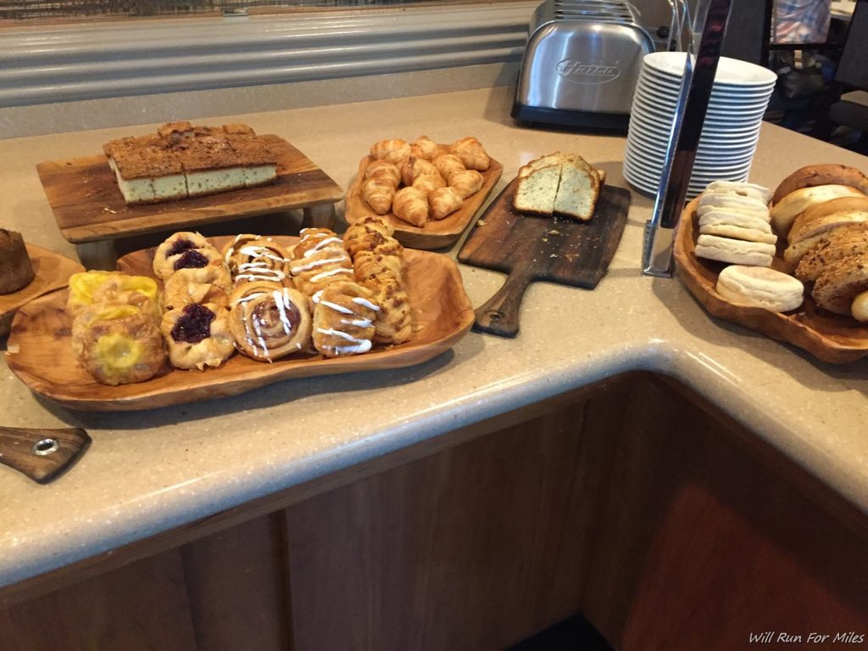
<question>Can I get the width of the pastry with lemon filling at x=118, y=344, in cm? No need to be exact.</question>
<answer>It's about 9cm across.</answer>
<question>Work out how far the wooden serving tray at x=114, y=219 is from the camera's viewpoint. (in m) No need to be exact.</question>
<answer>Estimated at 1.14m.</answer>
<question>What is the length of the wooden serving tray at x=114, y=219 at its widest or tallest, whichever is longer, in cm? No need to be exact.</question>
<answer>35cm.</answer>
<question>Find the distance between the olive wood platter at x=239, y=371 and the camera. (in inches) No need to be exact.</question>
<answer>Estimated at 38in.</answer>
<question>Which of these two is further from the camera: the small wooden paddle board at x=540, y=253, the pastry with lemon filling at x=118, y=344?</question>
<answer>The small wooden paddle board is further.</answer>
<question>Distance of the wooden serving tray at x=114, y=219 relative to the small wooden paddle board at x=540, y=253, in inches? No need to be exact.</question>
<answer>~20in</answer>
